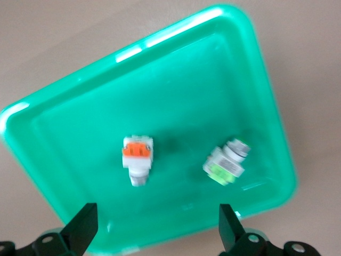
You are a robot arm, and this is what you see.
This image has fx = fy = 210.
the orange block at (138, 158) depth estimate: 26 cm.
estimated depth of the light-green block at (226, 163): 26 cm.
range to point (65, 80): 24 cm.
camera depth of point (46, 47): 25 cm.
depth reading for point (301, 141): 28 cm.
